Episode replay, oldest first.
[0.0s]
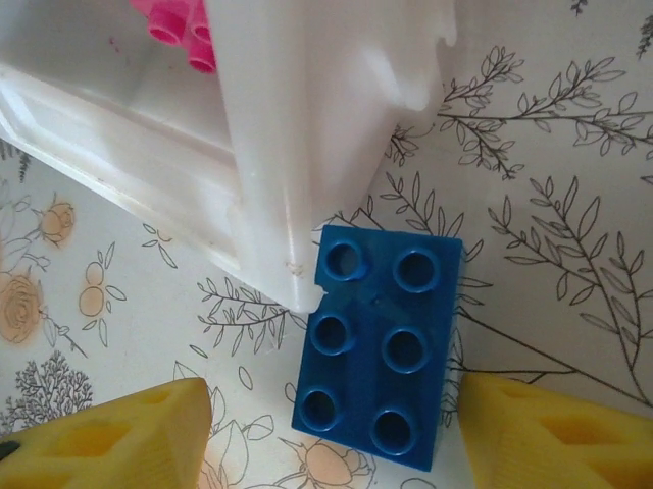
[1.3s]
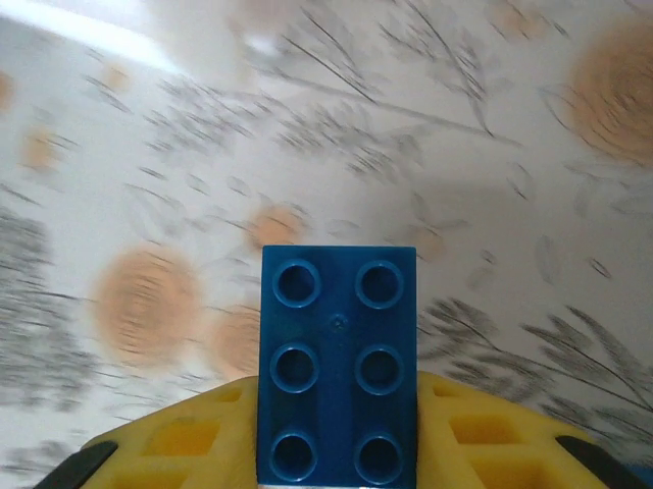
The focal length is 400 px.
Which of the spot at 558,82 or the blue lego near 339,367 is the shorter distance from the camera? The blue lego near 339,367 is closer.
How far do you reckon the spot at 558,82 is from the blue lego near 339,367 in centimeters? Just about 10.9 cm.
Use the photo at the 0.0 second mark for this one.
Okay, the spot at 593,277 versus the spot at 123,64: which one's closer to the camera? the spot at 593,277
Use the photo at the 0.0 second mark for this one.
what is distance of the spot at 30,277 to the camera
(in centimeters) 16.1 cm.
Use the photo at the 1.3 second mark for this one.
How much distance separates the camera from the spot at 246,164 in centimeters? About 13.7 cm from the camera.
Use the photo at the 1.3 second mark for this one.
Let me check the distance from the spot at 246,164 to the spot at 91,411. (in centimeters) Around 10.1 cm.
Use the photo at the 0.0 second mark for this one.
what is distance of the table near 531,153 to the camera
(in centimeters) 9.7 cm from the camera.
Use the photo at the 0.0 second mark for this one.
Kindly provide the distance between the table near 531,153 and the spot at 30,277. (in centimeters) approx 18.6 cm
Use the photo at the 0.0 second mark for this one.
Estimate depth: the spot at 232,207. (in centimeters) 6.9 cm from the camera.
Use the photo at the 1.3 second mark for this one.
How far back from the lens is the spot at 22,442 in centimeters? It's roughly 14.1 cm from the lens.
